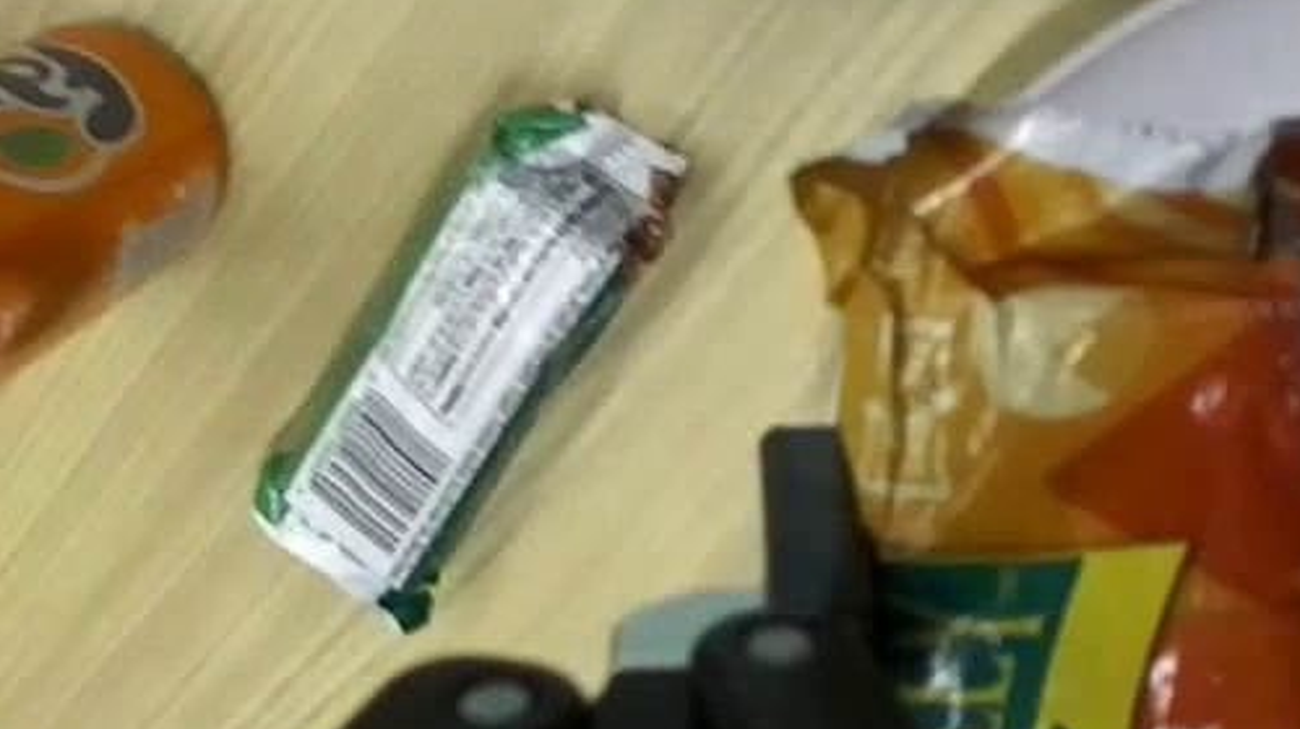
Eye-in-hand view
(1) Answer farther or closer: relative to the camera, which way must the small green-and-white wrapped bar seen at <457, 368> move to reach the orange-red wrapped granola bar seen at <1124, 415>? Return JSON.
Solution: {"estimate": "closer"}
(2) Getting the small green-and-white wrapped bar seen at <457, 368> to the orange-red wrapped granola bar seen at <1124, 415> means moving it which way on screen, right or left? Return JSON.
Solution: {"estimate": "right"}
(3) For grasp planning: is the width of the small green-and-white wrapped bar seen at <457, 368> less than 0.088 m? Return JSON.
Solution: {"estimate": true}
